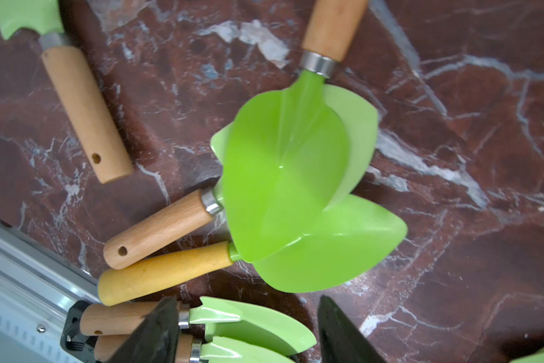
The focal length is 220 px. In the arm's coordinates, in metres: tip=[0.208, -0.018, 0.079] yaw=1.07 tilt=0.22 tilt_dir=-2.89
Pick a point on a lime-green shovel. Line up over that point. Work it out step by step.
Lime-green shovel: pixel (22, 6)
Going straight down, the gripper lands at: (259, 238)
Offset right in the picture ≈ -0.145 m
Offset up in the picture ≈ 0.133 m
Picture right, in the arm's axes = (cos(yaw), sin(yaw)) = (cos(1.07), sin(1.07)) = (0.480, 0.877)
Picture up, in the arm's axes = (-sin(yaw), cos(yaw)) = (-0.877, 0.480)
Move = offset right × picture right + offset up × picture up = -0.145 × (0.480, 0.877) + 0.133 × (-0.877, 0.480) = (-0.186, -0.063) m
Goal = tip + move = (0.208, -0.018) + (-0.186, -0.063) = (0.022, -0.081) m
Distance to move = √((-0.186)² + (-0.063)²) = 0.196 m
Lined up already (within 0.02 m)? 0.196 ≥ 0.02, so no
